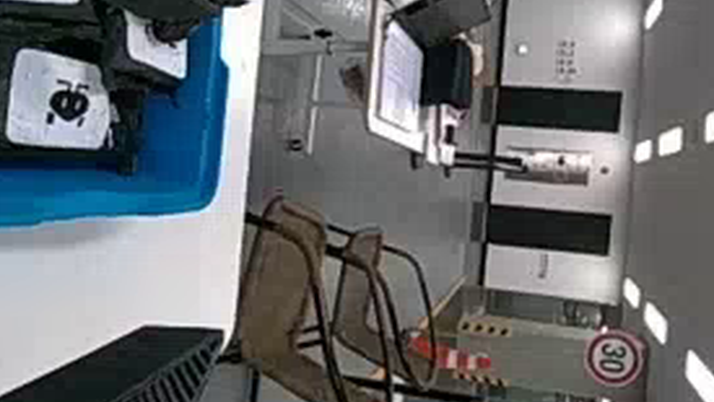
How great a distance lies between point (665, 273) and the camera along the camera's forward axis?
266.61 inches

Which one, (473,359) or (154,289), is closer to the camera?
(154,289)

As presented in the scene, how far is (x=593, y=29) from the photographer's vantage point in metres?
9.06

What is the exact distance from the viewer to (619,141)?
936.4 cm

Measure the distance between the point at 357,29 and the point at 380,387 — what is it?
6.723ft

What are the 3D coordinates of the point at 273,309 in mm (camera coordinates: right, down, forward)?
(-218, 294, 1586)

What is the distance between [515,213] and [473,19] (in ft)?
30.39

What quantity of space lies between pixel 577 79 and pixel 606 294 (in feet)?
12.95

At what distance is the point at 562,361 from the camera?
775.3cm

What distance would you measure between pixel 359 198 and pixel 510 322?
5.57m

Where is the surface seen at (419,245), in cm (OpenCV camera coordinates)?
(62.0, 42.6, 550.2)

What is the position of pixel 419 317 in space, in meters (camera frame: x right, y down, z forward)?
(0.651, 1.189, 5.796)

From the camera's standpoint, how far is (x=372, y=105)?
1.27 m

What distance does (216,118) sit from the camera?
46.9 cm

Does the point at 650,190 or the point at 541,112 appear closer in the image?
the point at 650,190

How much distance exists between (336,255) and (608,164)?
893.0cm

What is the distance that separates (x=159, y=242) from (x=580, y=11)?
9986 millimetres

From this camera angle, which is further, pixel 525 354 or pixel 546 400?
pixel 546 400

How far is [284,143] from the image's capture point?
251.1 cm

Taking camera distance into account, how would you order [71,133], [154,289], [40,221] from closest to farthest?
[40,221]
[71,133]
[154,289]

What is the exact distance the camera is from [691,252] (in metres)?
5.72

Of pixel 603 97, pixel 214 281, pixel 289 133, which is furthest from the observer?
pixel 603 97

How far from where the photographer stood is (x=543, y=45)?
9407mm
